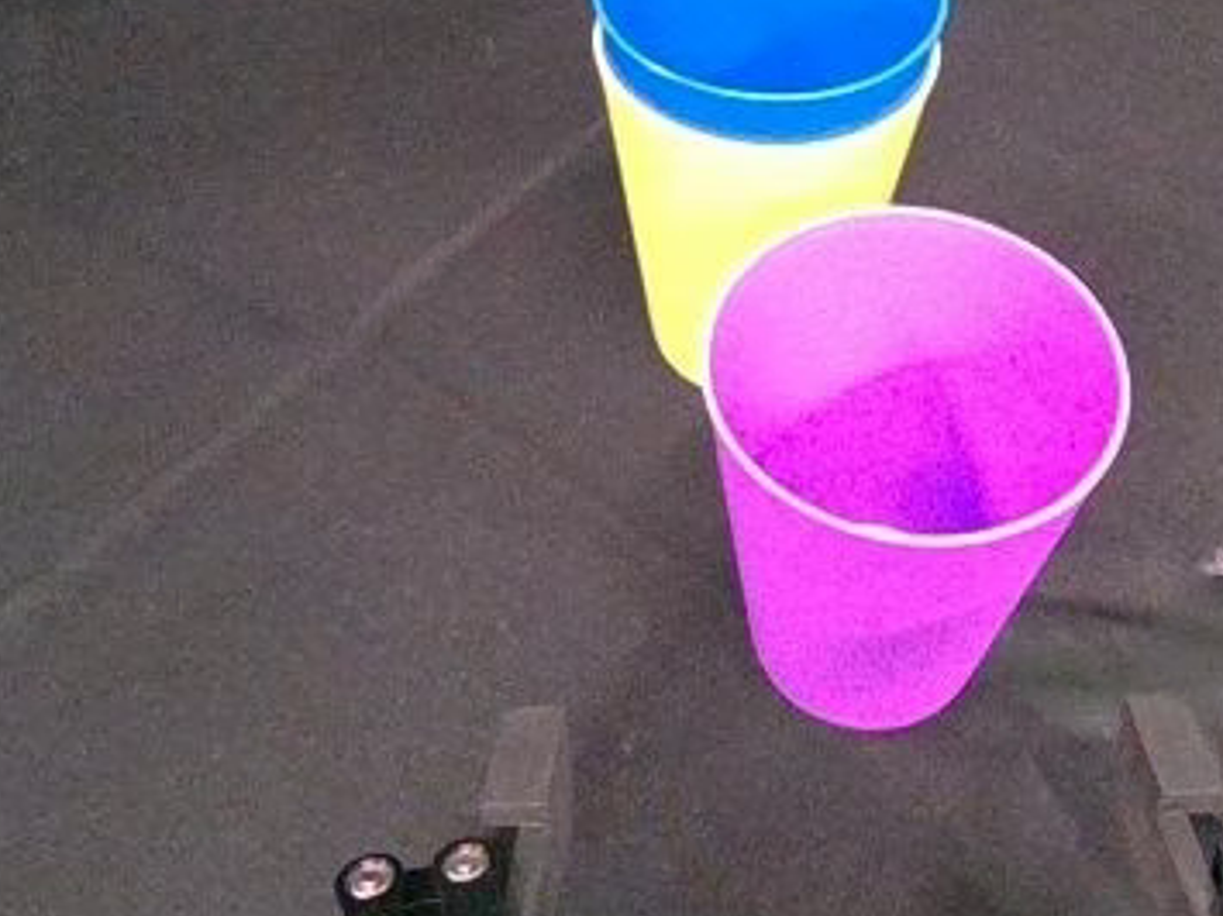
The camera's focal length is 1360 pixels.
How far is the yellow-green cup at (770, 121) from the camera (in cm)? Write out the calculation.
True size ≈ 6.0 cm
Endpoints: (614, 154), (934, 88)
Size in the image = √((934 − 614)² + (154 − 88)²) = 327 px
Depth = focal length × true size ÷ size in the image = 1360 × 6.0 ÷ 327 = 25.0 cm
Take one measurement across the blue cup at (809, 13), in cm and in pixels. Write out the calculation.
True size ≈ 6.3 cm
Endpoints: (597, 13), (945, 13)
Size in the image = 945 − 597 = 348 px
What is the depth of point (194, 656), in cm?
25.1
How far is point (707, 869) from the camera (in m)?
0.23
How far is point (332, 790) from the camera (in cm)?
23.6
